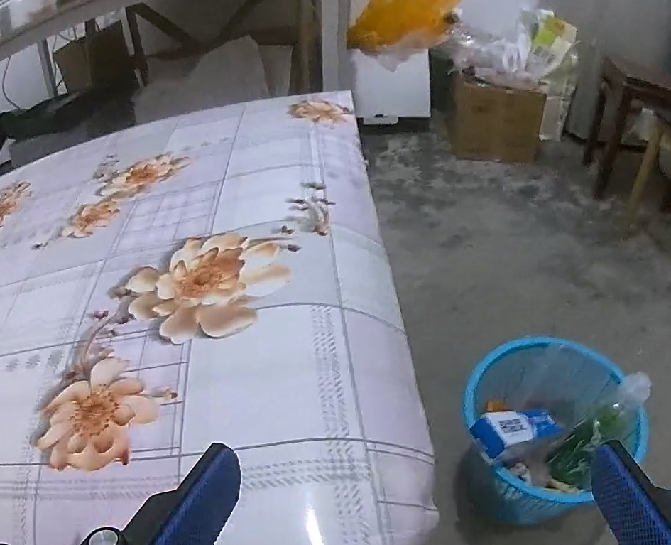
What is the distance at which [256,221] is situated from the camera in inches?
13.96

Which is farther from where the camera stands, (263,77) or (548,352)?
(263,77)

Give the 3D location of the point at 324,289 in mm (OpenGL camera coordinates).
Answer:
(-8, -11, -290)

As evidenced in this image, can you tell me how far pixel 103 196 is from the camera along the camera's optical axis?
44.5cm

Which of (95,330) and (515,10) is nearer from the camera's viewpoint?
(95,330)

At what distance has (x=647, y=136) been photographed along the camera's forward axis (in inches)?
39.95

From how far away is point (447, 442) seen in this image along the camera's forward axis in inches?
26.42

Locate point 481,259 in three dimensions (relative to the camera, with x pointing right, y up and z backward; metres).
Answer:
(0.351, 0.035, -1.021)

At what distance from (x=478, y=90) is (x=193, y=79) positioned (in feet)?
2.963

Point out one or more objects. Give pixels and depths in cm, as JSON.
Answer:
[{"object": "dark stool", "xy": [652, 82], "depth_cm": 94.5}, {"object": "blue plastic wastebasket", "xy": [547, 422], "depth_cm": 52.2}, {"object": "floor", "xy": [547, 258], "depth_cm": 101.2}, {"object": "cardboard box", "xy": [497, 118], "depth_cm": 132.1}]

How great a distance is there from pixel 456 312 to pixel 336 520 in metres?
0.770

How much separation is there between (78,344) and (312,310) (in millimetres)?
173

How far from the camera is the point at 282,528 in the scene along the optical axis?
16.9cm

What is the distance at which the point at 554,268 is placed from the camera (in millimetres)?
984

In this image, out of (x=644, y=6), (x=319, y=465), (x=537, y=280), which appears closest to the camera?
(x=319, y=465)

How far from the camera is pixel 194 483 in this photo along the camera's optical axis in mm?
87

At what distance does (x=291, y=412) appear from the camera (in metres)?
0.216

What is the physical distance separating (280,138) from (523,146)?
45.65 inches
